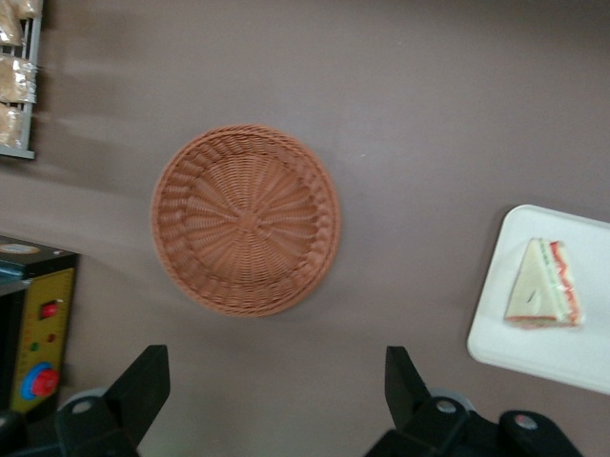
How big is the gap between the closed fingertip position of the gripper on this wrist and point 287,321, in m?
0.470

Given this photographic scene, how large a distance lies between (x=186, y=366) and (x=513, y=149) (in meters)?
0.649

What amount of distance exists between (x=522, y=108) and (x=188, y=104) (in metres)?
0.530

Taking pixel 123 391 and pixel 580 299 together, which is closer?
pixel 123 391

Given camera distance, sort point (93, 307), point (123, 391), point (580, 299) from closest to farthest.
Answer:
point (123, 391)
point (580, 299)
point (93, 307)

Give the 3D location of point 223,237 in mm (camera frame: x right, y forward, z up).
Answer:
(-138, 606, -7)

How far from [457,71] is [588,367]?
520 millimetres

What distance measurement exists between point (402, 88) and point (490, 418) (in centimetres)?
56.3

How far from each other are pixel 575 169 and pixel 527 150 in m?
0.079

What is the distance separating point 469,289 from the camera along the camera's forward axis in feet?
1.969

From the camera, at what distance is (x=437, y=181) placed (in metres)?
0.588

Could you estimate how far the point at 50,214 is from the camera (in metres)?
0.633

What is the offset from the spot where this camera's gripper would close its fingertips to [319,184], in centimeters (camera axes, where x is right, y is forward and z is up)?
(3.0, 38.9, 12.6)

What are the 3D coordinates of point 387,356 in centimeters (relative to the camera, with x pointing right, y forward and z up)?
(3.1, 14.5, -4.8)

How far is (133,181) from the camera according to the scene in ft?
2.029

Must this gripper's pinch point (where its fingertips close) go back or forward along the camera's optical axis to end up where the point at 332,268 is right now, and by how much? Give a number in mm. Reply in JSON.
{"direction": "forward", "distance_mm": 447}

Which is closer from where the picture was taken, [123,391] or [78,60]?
[123,391]

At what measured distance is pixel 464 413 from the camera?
0.333 ft

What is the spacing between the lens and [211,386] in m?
0.643

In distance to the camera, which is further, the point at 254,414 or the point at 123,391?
the point at 254,414

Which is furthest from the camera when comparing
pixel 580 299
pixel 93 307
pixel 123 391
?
pixel 93 307

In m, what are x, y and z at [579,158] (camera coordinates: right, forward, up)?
(0.422, 0.571, 0.117)

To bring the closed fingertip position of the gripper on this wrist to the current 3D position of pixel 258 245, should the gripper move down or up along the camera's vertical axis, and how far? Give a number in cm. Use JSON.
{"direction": "up", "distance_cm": 3.3}

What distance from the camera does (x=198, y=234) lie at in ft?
1.997

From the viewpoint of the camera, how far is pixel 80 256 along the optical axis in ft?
2.088

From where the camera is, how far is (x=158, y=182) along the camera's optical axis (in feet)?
1.840

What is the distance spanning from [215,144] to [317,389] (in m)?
0.439
